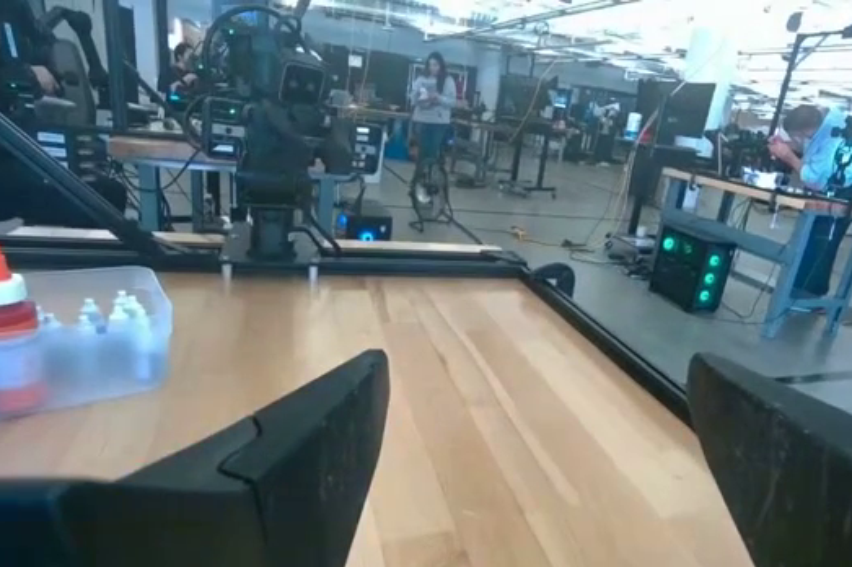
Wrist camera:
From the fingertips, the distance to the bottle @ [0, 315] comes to 40.4 cm.
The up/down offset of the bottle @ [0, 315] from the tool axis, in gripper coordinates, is 7.9 cm down.
